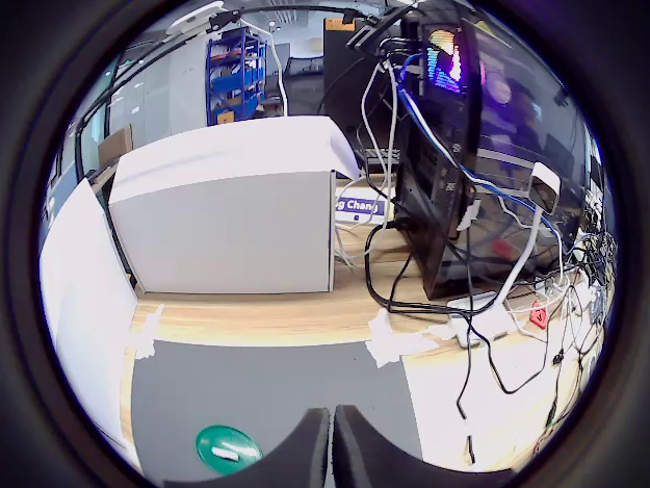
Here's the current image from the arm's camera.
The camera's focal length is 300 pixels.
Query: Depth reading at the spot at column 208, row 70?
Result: 133.0 inches
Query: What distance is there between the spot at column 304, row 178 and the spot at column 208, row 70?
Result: 179.8 inches
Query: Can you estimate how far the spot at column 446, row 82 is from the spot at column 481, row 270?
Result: 11.2 inches
